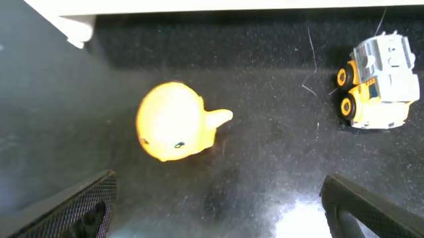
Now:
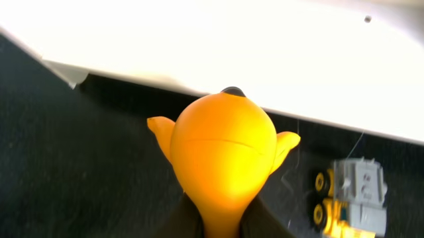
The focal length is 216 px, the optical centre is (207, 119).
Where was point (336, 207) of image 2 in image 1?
[363, 89]
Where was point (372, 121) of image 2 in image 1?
out of view
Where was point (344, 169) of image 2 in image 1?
[365, 49]
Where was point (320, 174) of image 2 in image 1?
[341, 70]
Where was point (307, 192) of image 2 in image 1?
[330, 92]
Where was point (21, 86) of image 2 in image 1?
[31, 58]
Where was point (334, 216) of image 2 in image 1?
[363, 98]
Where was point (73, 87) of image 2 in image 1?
[80, 46]
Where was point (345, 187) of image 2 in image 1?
[370, 65]
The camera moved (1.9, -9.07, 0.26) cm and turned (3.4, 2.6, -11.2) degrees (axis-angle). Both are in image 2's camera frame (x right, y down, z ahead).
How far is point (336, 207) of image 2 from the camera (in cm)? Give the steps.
Match in image 1: (363, 89)
Lens distortion: small
Corrected for the turn = (363, 89) rotated by (-3.4, -2.6, 11.2) degrees = (350, 131)
Disparity in y = 131 − 207 = -76 px
Pixels from centre = 131 − 119 = 12 px
Depth = (focal length × move down − pixels from centre × move ahead) ÷ disparity = (216 × (-9.07) − 12 × 0.26) ÷ (-76) = (-1959.12 − 3.12) ÷ (-76) = -1962.24 ÷ (-76) = 25.8 cm
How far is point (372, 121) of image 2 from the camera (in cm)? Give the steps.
Match in image 1: out of view, so can't triangulate
Estimated depth ≈ 23.9 cm
